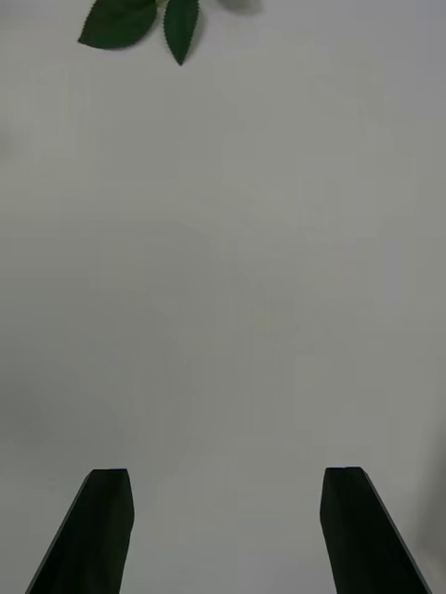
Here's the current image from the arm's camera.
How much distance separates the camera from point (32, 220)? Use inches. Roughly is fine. 13 inches
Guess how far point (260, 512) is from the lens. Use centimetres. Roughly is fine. 30 centimetres
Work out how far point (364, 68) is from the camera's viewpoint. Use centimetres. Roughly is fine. 29 centimetres
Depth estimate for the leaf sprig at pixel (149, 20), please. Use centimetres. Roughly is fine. 31 centimetres
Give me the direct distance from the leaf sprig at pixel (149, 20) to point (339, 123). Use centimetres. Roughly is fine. 19 centimetres
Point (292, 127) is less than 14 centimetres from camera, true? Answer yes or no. No
